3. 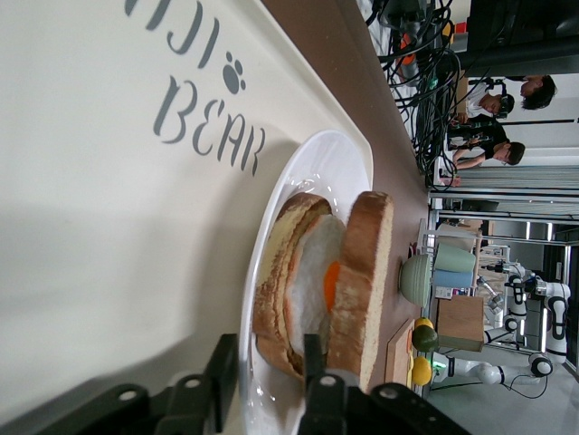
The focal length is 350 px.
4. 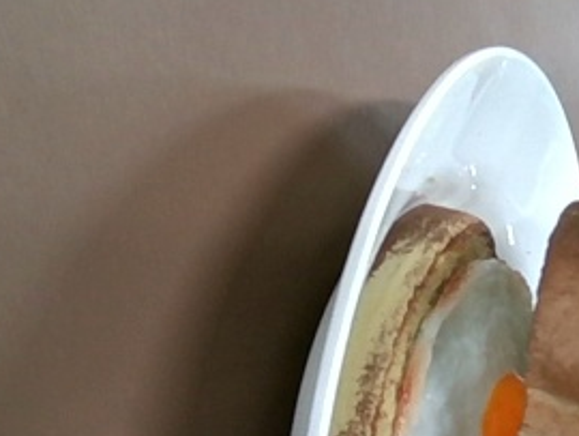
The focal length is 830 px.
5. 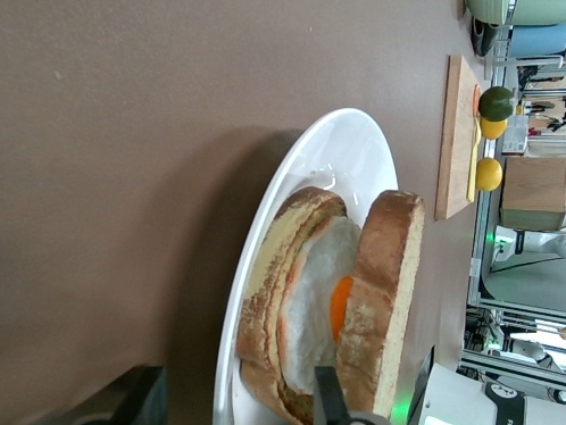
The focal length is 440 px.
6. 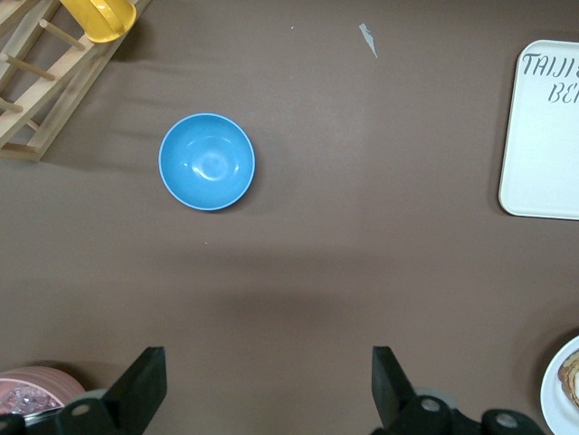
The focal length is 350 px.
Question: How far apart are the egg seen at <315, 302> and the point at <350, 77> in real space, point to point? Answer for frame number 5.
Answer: Approx. 17.1 cm.

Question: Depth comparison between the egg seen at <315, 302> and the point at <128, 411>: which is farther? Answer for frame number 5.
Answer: The egg seen at <315, 302>.

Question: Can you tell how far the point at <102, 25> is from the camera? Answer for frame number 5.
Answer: Approx. 12.5 cm.

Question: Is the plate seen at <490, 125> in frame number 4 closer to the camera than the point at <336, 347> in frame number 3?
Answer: Nope.

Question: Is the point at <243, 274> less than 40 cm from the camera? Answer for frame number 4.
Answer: Yep.

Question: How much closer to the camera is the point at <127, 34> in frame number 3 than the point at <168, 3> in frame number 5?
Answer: 2.6 cm.

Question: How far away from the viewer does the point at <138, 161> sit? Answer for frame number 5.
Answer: Approx. 14.2 cm.

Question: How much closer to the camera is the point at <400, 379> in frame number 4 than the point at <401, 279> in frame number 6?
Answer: 39.7 cm.

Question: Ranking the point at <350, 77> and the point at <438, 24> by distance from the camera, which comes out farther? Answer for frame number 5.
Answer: The point at <438, 24>.

